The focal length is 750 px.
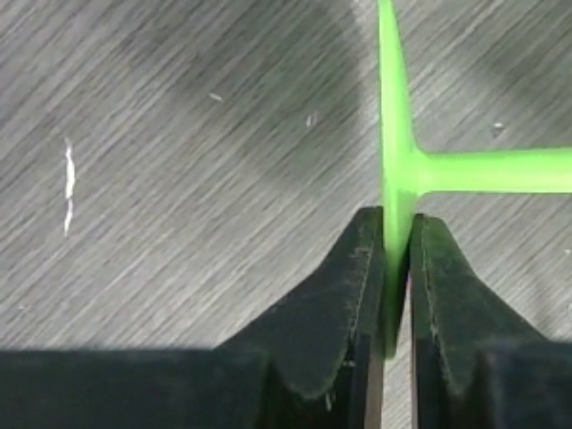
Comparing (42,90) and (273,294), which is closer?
(42,90)

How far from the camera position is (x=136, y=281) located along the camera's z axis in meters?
0.209

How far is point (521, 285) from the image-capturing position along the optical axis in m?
0.232

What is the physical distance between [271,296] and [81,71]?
8.1cm

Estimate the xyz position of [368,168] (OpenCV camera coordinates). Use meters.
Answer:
(0.023, -0.013, 0.205)

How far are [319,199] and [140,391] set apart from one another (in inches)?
6.78

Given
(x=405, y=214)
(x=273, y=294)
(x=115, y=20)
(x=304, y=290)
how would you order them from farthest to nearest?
(x=273, y=294), (x=115, y=20), (x=405, y=214), (x=304, y=290)

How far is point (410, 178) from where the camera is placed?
5.66 inches

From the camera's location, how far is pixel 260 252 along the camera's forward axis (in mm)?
211

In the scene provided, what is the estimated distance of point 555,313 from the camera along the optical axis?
0.240 meters

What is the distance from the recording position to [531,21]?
0.633 feet

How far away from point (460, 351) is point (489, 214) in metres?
0.146

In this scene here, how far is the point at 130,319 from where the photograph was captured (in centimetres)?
21.4

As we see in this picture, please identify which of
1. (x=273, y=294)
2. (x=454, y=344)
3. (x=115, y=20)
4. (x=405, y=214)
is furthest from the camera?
(x=273, y=294)

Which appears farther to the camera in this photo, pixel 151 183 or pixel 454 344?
pixel 151 183

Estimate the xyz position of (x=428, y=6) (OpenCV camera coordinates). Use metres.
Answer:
(0.036, -0.054, 0.187)

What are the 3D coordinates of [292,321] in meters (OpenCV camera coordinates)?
(0.001, 0.013, 0.092)

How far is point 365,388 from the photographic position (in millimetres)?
84

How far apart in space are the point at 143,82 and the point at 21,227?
0.048m

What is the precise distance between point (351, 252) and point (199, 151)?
0.086m

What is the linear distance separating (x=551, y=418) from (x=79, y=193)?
0.175 metres

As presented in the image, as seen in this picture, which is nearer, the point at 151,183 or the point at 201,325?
the point at 151,183

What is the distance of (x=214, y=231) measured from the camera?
0.206 m
